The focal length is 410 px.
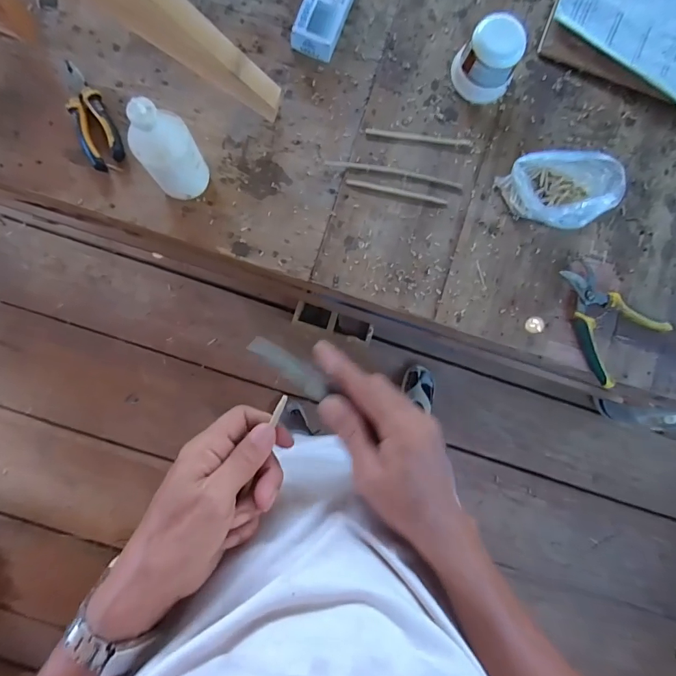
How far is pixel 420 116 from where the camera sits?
0.636 m

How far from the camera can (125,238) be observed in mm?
1268

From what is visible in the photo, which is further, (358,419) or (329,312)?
(329,312)

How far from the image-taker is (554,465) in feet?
4.475

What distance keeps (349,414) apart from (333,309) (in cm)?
101.1

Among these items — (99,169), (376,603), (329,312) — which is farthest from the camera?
(329,312)

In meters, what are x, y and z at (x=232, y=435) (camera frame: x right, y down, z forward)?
(-0.076, 0.070, 0.290)

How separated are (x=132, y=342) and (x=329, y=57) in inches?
41.20

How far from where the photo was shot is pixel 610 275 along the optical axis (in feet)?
2.097

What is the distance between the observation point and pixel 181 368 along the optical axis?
1.320 meters

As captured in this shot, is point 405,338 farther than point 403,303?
Yes

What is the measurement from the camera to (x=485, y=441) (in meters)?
1.354

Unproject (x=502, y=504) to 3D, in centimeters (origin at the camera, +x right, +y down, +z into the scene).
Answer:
(56.4, 57.3, 139.4)

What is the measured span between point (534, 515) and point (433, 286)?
1.164 meters

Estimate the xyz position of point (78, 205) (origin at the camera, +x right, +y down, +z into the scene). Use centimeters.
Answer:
(-38.2, -19.4, 59.7)

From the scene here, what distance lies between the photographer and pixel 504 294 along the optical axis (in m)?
0.624

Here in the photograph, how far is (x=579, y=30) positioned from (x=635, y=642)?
1841mm

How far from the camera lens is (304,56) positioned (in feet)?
2.079

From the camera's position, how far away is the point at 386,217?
626 millimetres

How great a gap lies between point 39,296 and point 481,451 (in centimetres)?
153.5

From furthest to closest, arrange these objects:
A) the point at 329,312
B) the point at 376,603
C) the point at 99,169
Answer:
the point at 329,312
the point at 99,169
the point at 376,603

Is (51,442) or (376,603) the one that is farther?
(51,442)

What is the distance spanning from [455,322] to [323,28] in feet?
1.582
